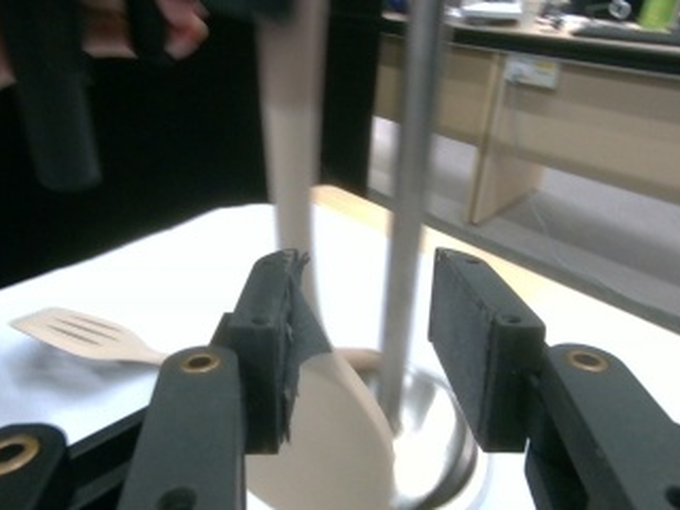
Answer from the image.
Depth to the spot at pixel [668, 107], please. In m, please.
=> About 1.353 meters.
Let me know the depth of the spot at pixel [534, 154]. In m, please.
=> Its depth is about 1.657 meters.
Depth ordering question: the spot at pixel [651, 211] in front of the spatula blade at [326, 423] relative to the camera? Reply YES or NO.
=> NO
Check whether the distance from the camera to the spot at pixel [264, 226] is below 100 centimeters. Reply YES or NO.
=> YES
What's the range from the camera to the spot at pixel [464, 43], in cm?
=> About 142.8 centimeters from the camera.
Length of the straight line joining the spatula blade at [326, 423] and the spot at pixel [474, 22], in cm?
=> Looks like 168.3 centimeters.
